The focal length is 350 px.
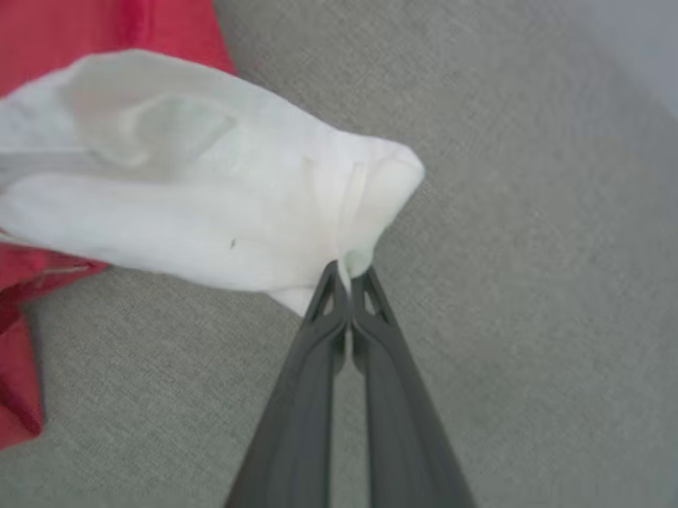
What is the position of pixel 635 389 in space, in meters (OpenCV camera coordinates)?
(0.190, 0.087, 0.211)

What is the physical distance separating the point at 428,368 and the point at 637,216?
179mm

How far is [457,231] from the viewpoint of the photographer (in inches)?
7.46

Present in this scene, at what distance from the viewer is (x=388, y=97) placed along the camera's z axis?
189mm

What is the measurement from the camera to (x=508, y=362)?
191mm

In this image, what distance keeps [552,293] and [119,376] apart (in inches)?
9.18

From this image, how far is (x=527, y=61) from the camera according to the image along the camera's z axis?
0.709 feet

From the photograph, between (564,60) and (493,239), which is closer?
(493,239)

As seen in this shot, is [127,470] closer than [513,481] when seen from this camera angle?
Yes

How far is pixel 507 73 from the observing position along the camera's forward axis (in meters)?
0.210

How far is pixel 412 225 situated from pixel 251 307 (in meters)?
0.093

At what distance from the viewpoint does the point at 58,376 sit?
0.504ft

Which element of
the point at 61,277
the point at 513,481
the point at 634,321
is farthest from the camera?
the point at 634,321

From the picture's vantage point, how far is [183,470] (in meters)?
0.162

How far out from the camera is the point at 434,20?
7.96 inches

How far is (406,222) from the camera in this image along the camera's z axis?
0.603 ft

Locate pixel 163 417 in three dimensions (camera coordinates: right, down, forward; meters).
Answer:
(-0.082, 0.077, 0.160)

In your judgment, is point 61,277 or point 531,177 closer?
point 61,277

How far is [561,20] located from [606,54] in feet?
0.146

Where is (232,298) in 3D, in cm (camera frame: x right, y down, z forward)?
(-5.1, 2.1, 16.5)

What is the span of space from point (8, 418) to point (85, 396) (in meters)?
0.029

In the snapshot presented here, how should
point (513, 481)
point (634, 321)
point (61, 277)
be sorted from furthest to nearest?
point (634, 321) → point (513, 481) → point (61, 277)

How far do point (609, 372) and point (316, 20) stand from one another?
0.271 metres
